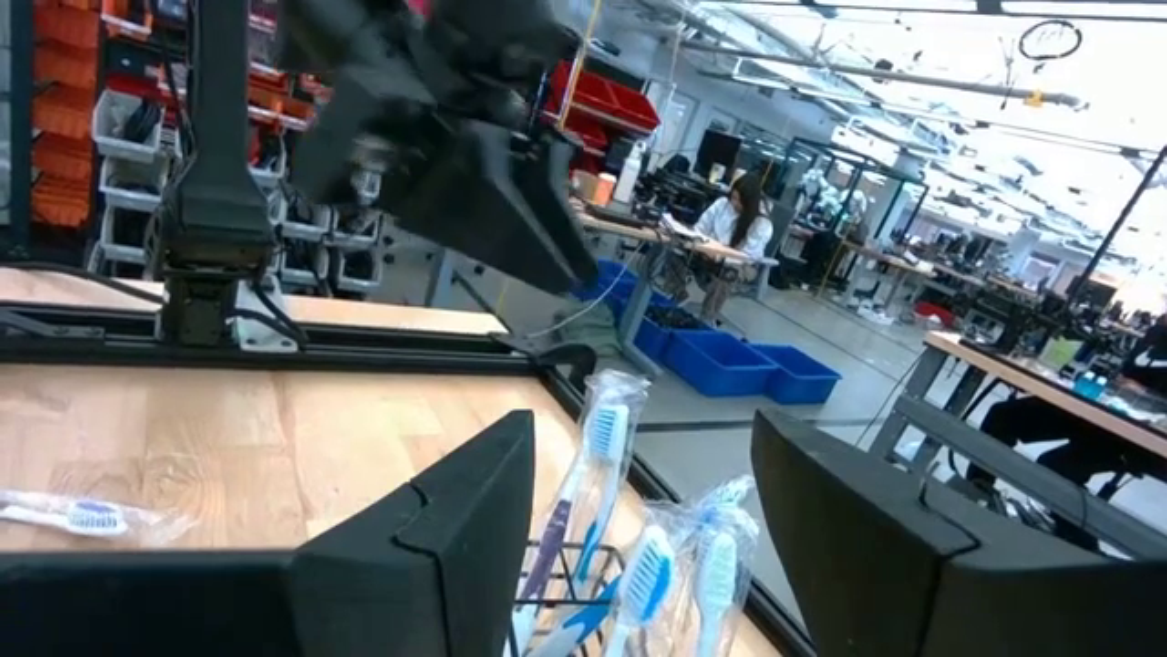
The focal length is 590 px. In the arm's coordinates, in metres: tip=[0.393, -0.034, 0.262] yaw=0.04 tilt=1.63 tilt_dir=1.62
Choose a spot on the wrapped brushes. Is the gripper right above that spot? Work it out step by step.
Wrapped brushes: pixel (602, 493)
Where the gripper would land: below the picture
Offset right in the picture ≈ 0.029 m
Offset up in the picture ≈ 0.157 m
Picture right, in the arm's axes = (cos(yaw), sin(yaw)) = (cos(0.04), sin(0.04)) = (0.999, 0.040)
Picture up, in the arm's axes = (-sin(yaw), cos(yaw)) = (-0.040, 0.999)
Move = offset right × picture right + offset up × picture up = 0.029 × (0.999, 0.040) + 0.157 × (-0.040, 0.999) = (0.023, 0.158) m
New position = tip + move = (0.393, -0.034) + (0.023, 0.158) = (0.416, 0.124) m
Length of the move = √(0.023² + 0.158²) = 0.160 m
Lined up (within 0.02 m)? 0.160 ≥ 0.02, so no
